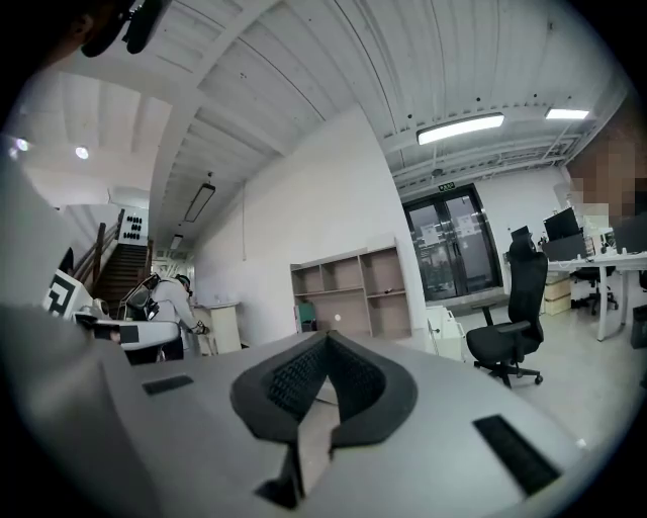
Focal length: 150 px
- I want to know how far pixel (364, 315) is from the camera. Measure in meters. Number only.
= 1.05
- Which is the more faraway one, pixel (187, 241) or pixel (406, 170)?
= pixel (187, 241)
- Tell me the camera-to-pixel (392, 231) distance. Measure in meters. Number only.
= 0.99
